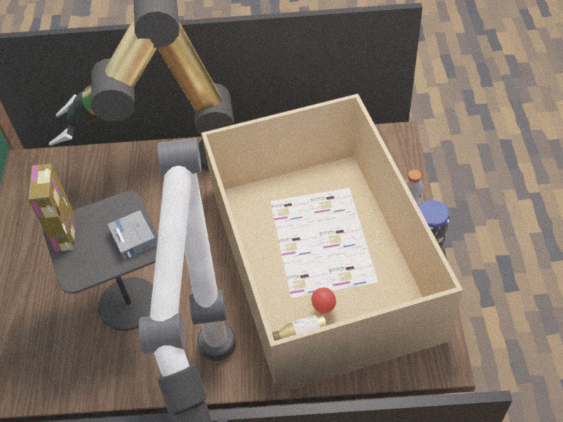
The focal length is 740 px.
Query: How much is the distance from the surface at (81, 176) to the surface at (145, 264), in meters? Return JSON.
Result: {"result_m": 0.61}
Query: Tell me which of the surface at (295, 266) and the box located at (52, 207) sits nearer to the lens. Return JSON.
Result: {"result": "box located at (52, 207)"}
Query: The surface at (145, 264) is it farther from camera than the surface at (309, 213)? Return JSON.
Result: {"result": false}
